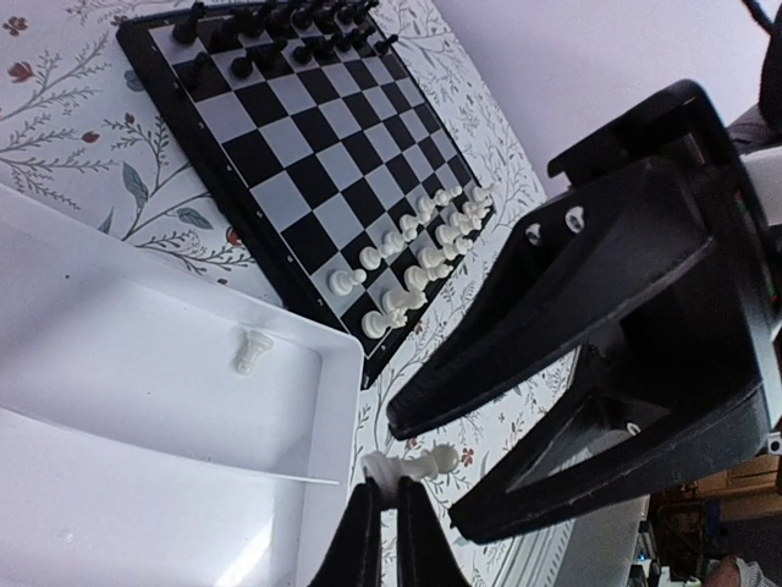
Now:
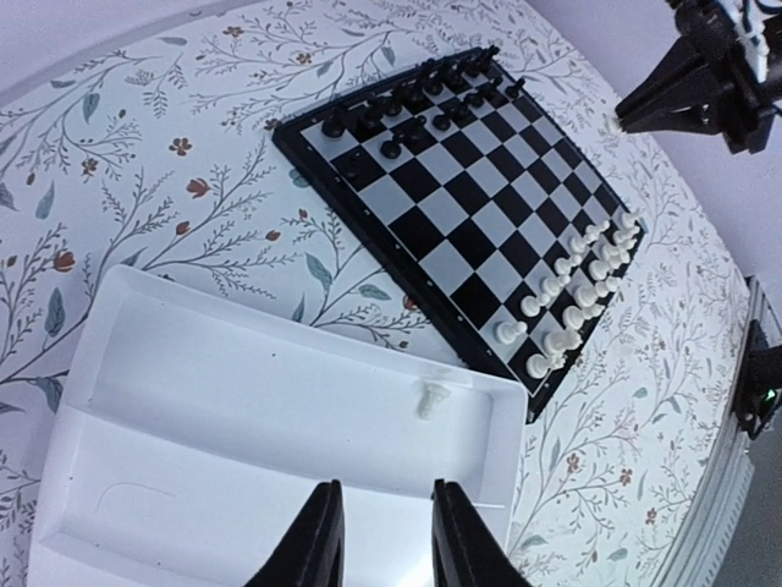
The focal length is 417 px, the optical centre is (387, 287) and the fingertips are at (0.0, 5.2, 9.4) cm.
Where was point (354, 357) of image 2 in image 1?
[162, 289]
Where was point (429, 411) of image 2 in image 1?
[247, 364]
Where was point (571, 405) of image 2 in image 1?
[408, 374]
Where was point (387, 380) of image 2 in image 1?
[199, 323]
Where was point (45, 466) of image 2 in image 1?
out of view
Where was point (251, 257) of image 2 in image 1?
[60, 157]
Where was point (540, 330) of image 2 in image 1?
[379, 286]
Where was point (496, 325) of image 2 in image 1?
[331, 273]
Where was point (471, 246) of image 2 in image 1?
[311, 183]
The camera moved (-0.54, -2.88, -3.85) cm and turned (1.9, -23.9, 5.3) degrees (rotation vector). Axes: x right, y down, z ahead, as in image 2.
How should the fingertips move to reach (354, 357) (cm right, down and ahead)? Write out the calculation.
Same point in image 1: (162, 289)
Lens distortion: noticeable, but triangulation still works here
Without the rotation = (162, 289) rotated by (-1.9, 23.9, -5.3) degrees = (356, 313)
Disparity in y = 313 − 357 = -44 px
Pixels from centre = 313 − 287 = 26 px
Depth = (focal length × move down − pixels from centre × move ahead) / disparity = (417 × (-2.88) − 26 × (-3.85)) / (-44) = (-1200.96 − (-100.1)) / (-44) = -1100.86 / (-44) = 25.0 cm
Right of the camera = (x − centre x) × depth / focal length = (354 − 387) × 25.0 / 417 = -2.0 cm
Down from the camera = (y − centre y) × depth / focal length = (357 − 287) × 25.0 / 417 = 4.2 cm
Offset = (right, down, depth) − fingertips = (-2.0, 4.2, 25.0) − (0.0, 5.2, 9.4) = (-2.0, -1.0, 15.6) cm
Would closing now pinch that exact spot? no
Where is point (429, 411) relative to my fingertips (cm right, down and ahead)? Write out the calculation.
Same point in image 1: (247, 364)
Lens distortion: small
Without the rotation = (247, 364) rotated by (-1.9, 23.9, -5.3) degrees = (433, 379)
Disparity in y = 379 − 411 = -32 px
Pixels from centre = 379 − 287 = 92 px
Depth = (focal length × move down − pixels from centre × move ahead) / disparity = (417 × (-2.88) − 92 × (-3.85)) / (-32) = (-1200.96 − (-354.2)) / (-32) = -846.76 / (-32) = 26.5 cm
Right of the camera ≈ 2.7 cm
Down from the camera ≈ 8.1 cm
Offset = (right, down, depth) − fingertips = (2.7, 8.1, 26.5) − (0.0, 5.2, 9.4) = (2.7, 2.9, 17.1) cm
Would closing now pinch that exact spot? no
